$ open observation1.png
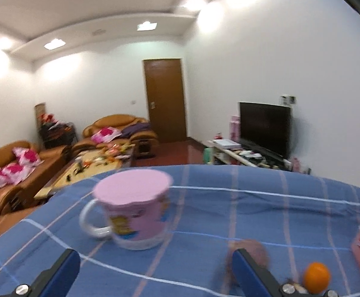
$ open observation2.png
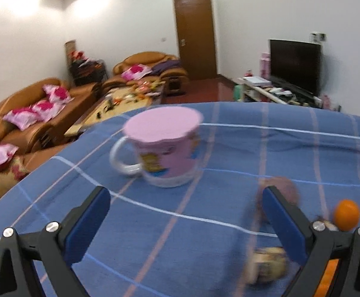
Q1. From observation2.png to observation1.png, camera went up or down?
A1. Up

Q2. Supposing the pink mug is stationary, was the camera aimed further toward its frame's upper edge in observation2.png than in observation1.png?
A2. No

